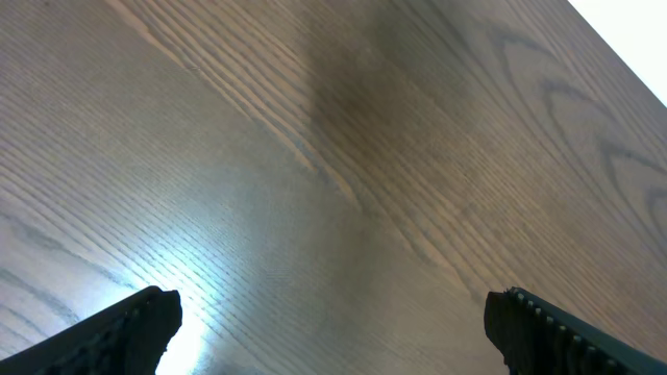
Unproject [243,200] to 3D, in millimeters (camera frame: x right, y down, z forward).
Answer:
(-90, 12, 330)

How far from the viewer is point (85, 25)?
0.988ft

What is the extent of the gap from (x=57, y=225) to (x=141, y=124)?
0.115 m

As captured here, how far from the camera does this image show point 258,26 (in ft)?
1.085

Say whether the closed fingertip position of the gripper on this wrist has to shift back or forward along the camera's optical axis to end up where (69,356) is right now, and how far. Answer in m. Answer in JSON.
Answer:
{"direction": "back", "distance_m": 0.033}

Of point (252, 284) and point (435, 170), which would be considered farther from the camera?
point (435, 170)

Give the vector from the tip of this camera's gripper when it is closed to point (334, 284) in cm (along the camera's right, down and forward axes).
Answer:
(-0.1, 6.6, 25.3)

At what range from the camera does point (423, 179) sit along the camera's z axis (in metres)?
0.367

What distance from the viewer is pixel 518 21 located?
38.7 centimetres

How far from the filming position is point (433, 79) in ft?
1.206

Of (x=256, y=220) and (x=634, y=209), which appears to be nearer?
(x=256, y=220)

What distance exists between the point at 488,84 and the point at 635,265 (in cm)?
30.2

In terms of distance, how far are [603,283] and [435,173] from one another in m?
0.267

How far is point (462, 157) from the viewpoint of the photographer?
376 millimetres

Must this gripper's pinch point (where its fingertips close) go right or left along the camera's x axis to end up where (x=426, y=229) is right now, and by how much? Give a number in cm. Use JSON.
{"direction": "right", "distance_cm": 9.9}

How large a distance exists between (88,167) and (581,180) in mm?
532

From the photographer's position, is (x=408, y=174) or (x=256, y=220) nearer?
(x=256, y=220)

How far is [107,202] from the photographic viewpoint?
30.6 cm

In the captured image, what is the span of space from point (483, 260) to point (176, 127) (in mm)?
352

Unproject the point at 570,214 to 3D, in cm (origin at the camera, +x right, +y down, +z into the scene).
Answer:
(28.3, 3.2, 40.5)

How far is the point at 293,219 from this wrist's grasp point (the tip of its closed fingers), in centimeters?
24.8

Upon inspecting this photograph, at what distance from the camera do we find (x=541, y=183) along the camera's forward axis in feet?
1.301

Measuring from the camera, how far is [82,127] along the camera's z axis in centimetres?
30.1

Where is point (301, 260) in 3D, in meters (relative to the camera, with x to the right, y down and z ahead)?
(-0.035, 0.074, 0.342)

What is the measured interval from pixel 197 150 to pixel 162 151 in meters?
0.032
